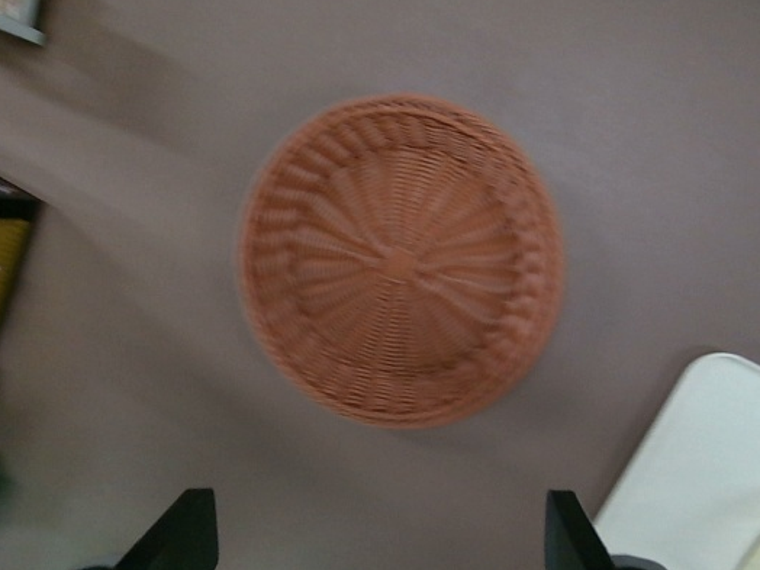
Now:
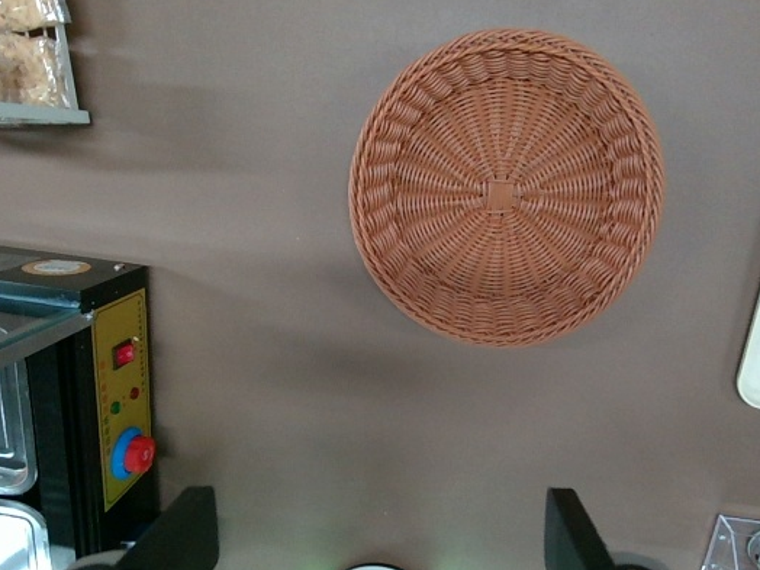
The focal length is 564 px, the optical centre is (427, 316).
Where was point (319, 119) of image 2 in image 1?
[257, 125]
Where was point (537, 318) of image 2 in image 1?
[392, 401]
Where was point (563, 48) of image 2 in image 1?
[495, 142]
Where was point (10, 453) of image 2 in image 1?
out of view
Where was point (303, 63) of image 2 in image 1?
[261, 66]
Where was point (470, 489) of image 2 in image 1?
[276, 554]
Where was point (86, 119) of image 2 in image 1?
[39, 40]
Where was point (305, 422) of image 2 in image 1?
[137, 418]
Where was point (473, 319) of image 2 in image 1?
[327, 378]
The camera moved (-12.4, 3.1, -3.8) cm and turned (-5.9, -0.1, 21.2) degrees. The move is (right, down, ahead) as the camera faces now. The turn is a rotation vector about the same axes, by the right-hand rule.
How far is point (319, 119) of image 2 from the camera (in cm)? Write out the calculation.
Same point in image 1: (257, 125)
Lens distortion: small
With the camera's turn undone = (257, 125) rotated by (5.9, 0.1, -21.2) degrees = (182, 138)
Disparity in x = 182 − 319 = -137 px
Pixels from centre = 182 − 427 = -245 px
Depth = (focal length × move right − pixels from centre × move ahead) / disparity = (564 × (-12.4) − (-245) × (-3.8)) / (-137) = (-6993.6 − 931) / (-137) = -7924.6 / (-137) = 57.8 cm
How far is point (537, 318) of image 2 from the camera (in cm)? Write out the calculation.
Same point in image 1: (392, 401)
Lens distortion: small
With the camera's turn undone = (392, 401) rotated by (5.9, 0.1, -21.2) degrees = (416, 350)
Disparity in x = 416 − 537 = -121 px
Pixels from centre = 416 − 427 = -11 px
Depth = (focal length × move right − pixels from centre × move ahead) / disparity = (564 × (-12.4) − (-11) × (-3.8)) / (-121) = (-6993.6 − 41.8) / (-121) = -7035.4 / (-121) = 58.1 cm
